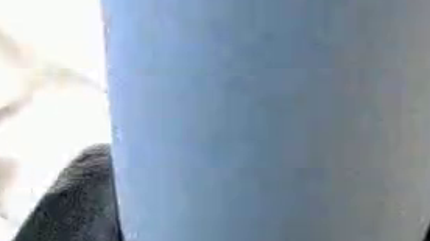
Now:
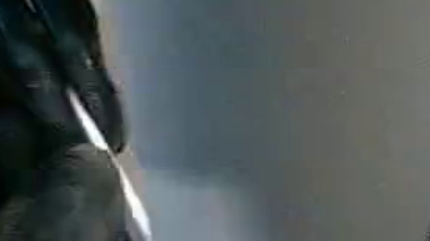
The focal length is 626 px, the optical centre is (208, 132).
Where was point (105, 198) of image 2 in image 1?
on the gripper
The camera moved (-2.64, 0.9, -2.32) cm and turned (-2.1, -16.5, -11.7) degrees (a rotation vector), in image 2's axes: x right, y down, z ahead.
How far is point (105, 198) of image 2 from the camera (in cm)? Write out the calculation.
Match in image 1: it moves with the camera, so can't triangulate
Estimated depth ≈ 8.8 cm
